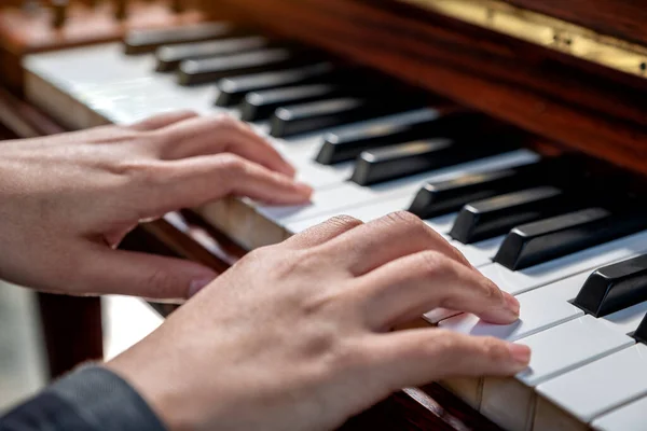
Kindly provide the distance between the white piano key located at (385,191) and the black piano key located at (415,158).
Around 0.034 metres.
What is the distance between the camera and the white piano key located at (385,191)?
Around 0.619 metres.
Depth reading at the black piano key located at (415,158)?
Around 0.644 metres.
